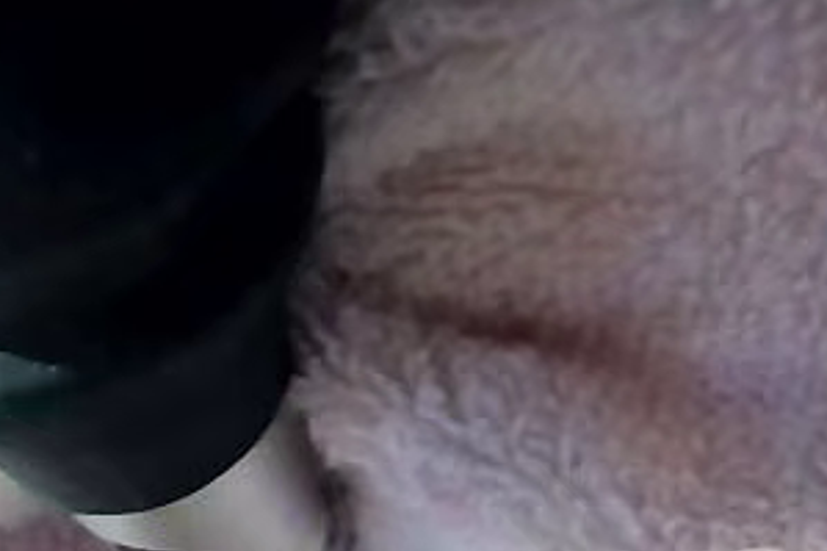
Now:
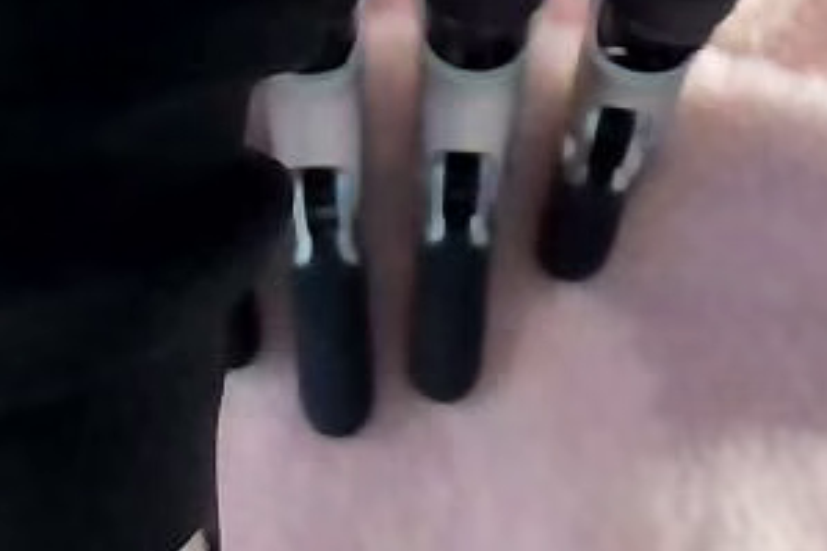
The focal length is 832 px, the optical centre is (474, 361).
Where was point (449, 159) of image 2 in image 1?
moved
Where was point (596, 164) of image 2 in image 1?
moved
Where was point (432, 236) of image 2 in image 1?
moved
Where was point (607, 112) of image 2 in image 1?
moved
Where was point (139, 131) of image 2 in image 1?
on the gripper
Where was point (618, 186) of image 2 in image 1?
moved
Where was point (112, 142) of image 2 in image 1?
on the gripper
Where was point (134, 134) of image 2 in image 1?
on the gripper
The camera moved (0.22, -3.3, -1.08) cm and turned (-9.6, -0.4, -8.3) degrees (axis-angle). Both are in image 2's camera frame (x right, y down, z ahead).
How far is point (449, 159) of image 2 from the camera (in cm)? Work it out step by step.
Same point in image 1: it moved, so can't triangulate
Depth by eye ≈ 13.7 cm
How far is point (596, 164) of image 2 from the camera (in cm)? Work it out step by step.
Same point in image 1: it moved, so can't triangulate
Depth by eye ≈ 13.8 cm
